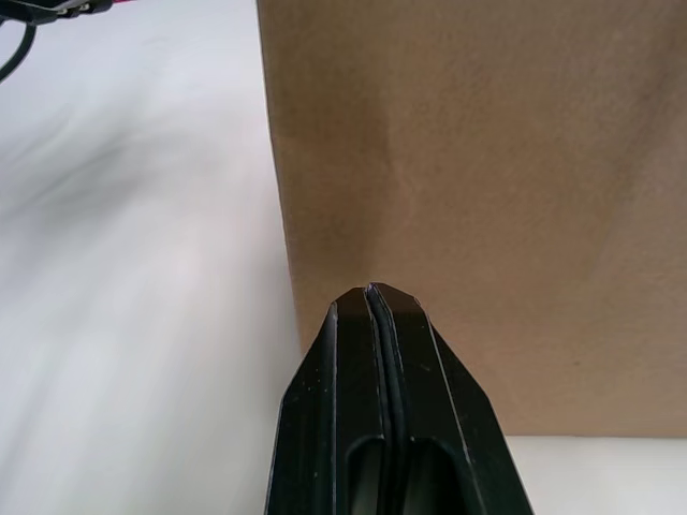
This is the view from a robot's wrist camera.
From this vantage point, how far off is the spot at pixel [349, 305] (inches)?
Looks like 3.1 inches.
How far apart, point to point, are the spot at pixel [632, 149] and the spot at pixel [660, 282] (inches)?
approx 1.4 inches
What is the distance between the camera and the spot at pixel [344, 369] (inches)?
Around 2.6 inches.
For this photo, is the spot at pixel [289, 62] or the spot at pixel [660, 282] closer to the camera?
The spot at pixel [289, 62] is closer.
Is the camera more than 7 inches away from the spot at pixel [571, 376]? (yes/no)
no
